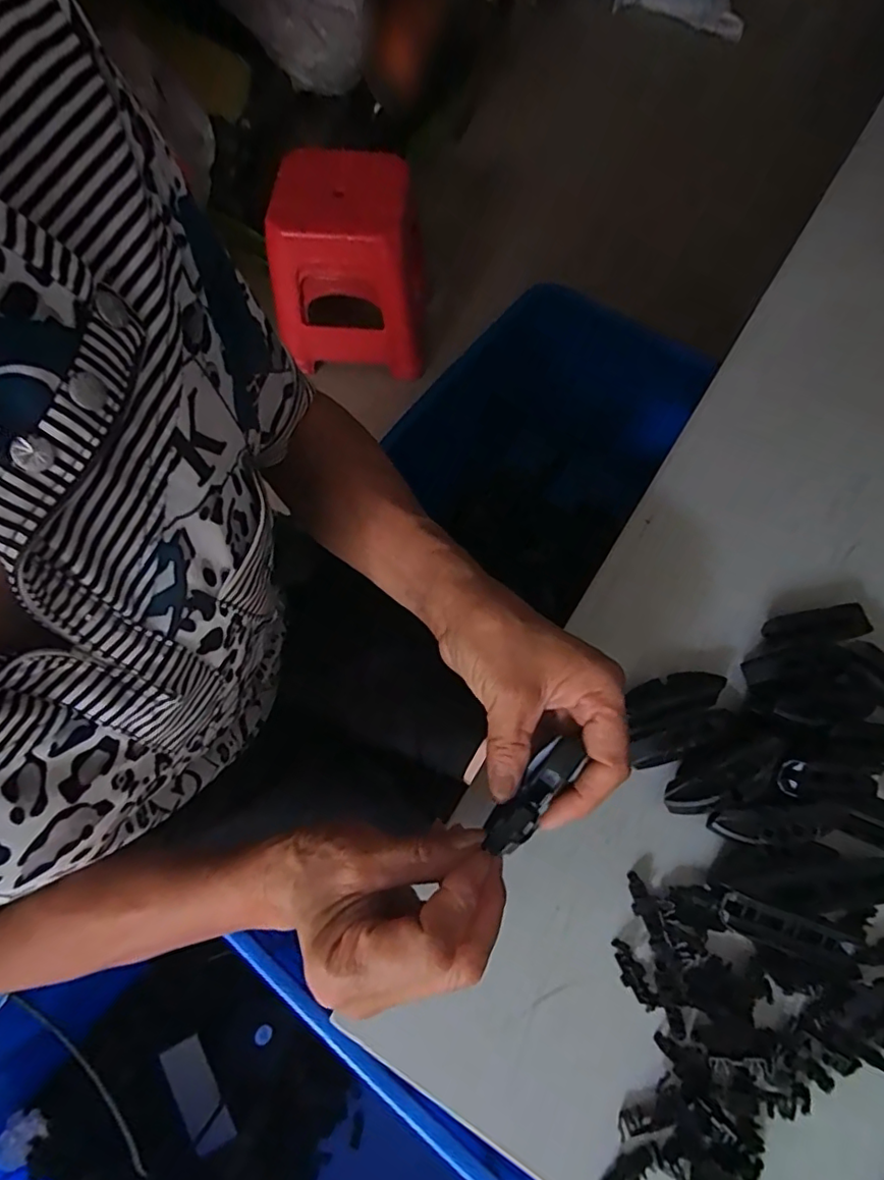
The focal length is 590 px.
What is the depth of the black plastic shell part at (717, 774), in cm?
33.9
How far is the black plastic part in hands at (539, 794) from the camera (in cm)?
27.3
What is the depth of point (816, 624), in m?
0.378
